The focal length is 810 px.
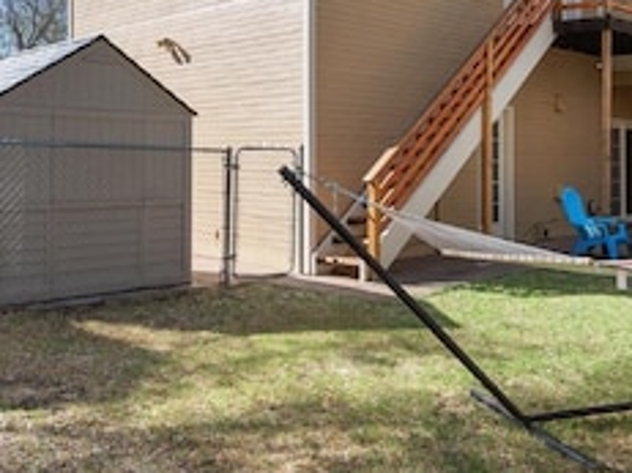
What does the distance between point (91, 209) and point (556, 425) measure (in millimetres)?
5483

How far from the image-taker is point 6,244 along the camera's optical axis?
7.82 metres

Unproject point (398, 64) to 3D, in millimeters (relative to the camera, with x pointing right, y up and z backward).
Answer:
(1142, 2375, -10869)

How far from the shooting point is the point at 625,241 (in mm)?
10617

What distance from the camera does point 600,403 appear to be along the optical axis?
15.7ft

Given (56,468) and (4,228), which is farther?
(4,228)

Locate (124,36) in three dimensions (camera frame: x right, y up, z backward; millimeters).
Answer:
(-3061, 3274, -13186)

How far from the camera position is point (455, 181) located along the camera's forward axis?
1138 centimetres

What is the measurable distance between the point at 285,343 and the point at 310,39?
4.67 metres

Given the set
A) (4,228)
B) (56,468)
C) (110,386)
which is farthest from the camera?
(4,228)

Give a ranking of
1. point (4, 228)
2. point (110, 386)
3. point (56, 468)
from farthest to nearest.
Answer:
point (4, 228), point (110, 386), point (56, 468)

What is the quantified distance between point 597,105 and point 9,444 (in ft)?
40.7

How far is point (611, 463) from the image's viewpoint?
12.6 ft

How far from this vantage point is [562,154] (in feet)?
43.7

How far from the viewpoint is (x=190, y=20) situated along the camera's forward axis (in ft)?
38.5

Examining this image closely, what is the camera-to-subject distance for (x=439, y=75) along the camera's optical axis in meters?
11.3

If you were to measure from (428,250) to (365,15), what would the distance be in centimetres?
332

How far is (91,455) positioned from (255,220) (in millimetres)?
7000

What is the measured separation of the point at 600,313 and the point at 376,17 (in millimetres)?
5090

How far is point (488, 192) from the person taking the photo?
10576 millimetres

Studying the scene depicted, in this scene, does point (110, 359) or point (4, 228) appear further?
point (4, 228)

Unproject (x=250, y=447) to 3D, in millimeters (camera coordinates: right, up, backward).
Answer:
(-307, -1019, -4142)

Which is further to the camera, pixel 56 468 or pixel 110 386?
pixel 110 386
